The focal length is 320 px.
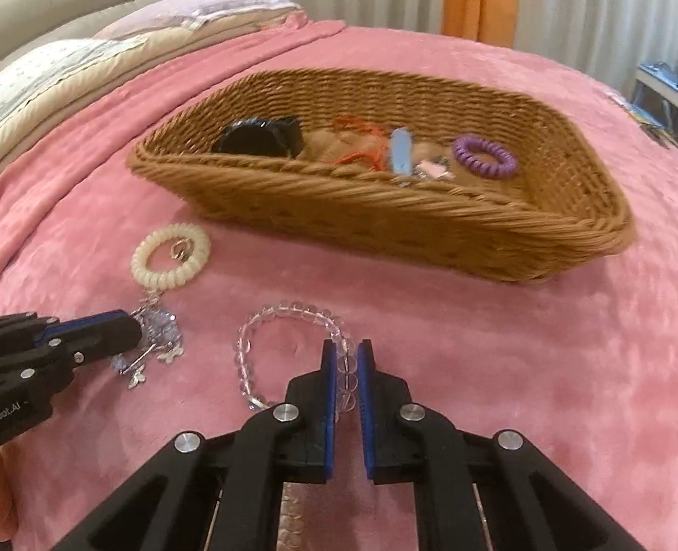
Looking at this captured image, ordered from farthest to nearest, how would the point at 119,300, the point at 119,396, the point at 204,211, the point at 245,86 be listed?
the point at 245,86 > the point at 204,211 > the point at 119,300 > the point at 119,396

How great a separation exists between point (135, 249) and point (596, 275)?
30.6cm

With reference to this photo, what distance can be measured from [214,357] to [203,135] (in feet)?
0.553

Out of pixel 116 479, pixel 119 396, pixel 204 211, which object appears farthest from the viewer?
pixel 204 211

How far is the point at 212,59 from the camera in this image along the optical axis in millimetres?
567

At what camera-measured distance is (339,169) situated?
4.76 inches

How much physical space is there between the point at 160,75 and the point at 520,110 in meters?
0.664

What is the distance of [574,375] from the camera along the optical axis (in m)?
0.116

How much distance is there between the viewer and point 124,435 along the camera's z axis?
0.106 m

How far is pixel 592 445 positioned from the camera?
0.301 feet

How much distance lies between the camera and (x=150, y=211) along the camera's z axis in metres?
0.212

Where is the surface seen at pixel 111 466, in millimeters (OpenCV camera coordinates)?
(-104, 86, 95)

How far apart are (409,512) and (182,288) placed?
0.156 m

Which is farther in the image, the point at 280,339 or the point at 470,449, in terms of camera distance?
the point at 280,339

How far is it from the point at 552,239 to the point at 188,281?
0.179m

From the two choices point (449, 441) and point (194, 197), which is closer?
point (449, 441)

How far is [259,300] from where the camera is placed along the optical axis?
15.6cm

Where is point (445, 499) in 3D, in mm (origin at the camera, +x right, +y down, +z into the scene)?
(21, 45, 50)

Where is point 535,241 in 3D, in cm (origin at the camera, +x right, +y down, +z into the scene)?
(7.7, -1.4, 10.7)

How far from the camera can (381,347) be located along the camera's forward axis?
0.136 m

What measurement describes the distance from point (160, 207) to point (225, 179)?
12.3 centimetres

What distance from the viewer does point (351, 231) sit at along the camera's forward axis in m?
0.157

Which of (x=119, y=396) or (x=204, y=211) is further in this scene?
(x=204, y=211)
